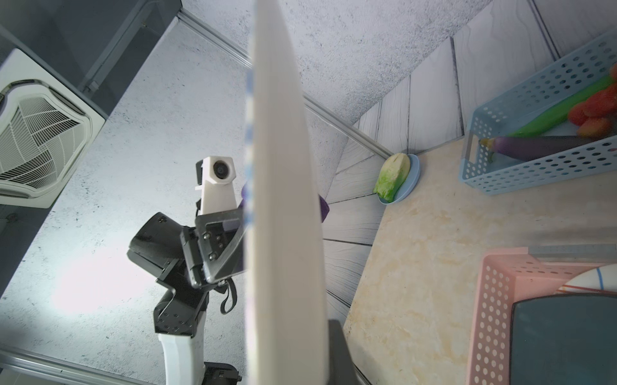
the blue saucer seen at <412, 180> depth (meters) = 0.723
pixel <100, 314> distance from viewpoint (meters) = 0.575
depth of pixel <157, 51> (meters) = 0.649
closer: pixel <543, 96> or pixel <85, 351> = pixel <543, 96>
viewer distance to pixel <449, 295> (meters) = 0.475
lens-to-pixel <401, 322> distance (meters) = 0.552
